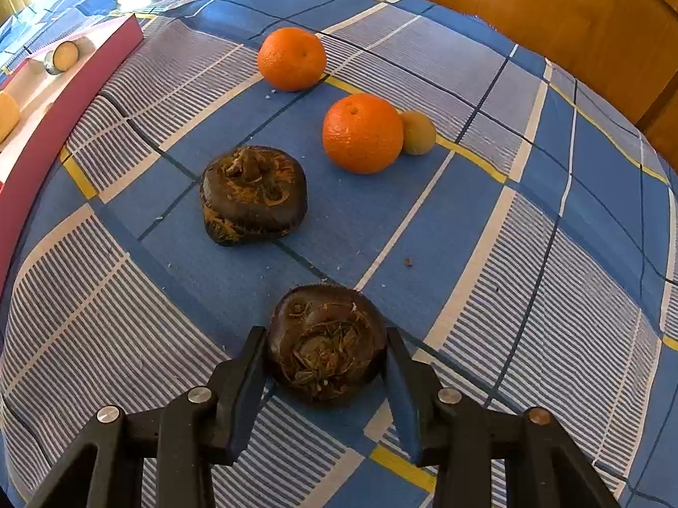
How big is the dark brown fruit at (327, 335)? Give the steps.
Actual size: about 4.1 cm
Endpoints: (306, 398), (344, 287)
Apparent size = sqrt((344 - 306)^2 + (398 - 287)^2) = 117 px
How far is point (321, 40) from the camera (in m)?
0.201
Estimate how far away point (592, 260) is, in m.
0.139
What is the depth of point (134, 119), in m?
0.162
